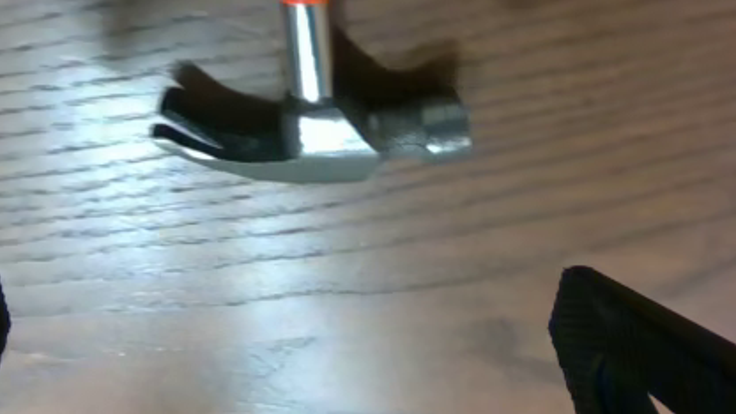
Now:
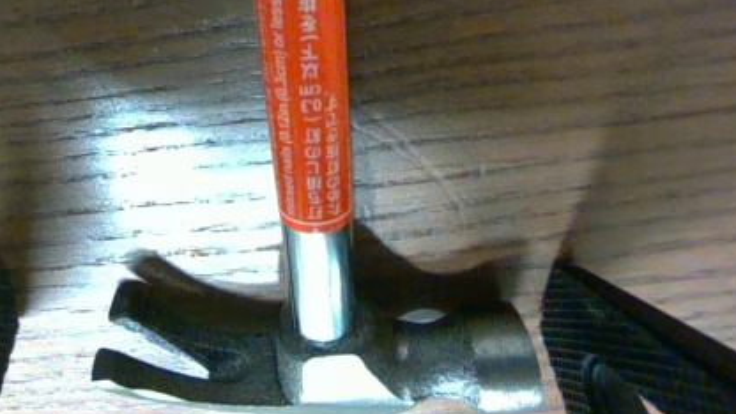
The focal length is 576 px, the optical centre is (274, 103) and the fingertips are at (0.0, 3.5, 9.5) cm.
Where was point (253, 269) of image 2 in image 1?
[263, 73]
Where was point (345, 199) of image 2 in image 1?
out of view
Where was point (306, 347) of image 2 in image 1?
[303, 105]
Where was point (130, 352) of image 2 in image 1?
[177, 128]
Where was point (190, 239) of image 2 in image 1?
[216, 49]
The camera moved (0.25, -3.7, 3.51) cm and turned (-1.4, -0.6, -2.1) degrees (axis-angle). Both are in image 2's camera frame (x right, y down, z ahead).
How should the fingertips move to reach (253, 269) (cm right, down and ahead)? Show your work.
In image 1: (263, 73)
Lens distortion: small
Corrected for the turn = (263, 73) rotated by (1.4, 0.6, 2.1) degrees = (270, 59)
Shift in y = 59 - 269 = -210 px
Pixels from centre = 59 - 103 = -44 px
Depth = (focal length * move down - pixels from centre * move ahead) / shift = (576 * (-3.7) - (-44) * 3.51) / (-210) = (-2131.2 - (-154.44)) / (-210) = -1976.76 / (-210) = 9.4 cm
Right of the camera = (x - centre x) * depth / focal length = (253 - 274) * 9.4 / 576 = -0.3 cm
Down from the camera = (y - centre y) * depth / focal length = (269 - 103) * 9.4 / 576 = 2.7 cm
From the fingertips = (right, down, depth) - fingertips = (-0.3, 2.7, 9.4) - (0.0, 3.5, 9.5) = (-0.3, -0.8, -0.1) cm
Between the fingers? yes
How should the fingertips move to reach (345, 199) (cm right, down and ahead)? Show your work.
In image 1: out of view, so can't triangulate
Estimated depth ≈ 7.5 cm
Right of the camera = (x - centre x) * depth / focal length = (345 - 274) * 7.5 / 576 = 0.9 cm
Down from the camera = (y - centre y) * depth / focal length = (199 - 103) * 7.5 / 576 = 1.2 cm
From the fingertips = (right, down, depth) - fingertips = (0.9, 1.2, 7.5) - (0.0, 3.5, 9.5) = (0.9, -2.3, -2.0) cm
Between the fingers? no
